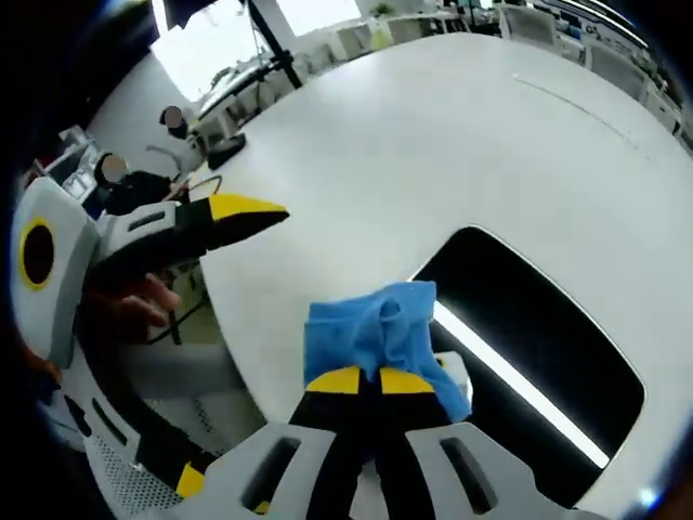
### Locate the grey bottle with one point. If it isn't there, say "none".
none

### Report the depth value at the cloth. A rough figure will do. Don't use digits. If it isn't there, say "none".
eleven centimetres

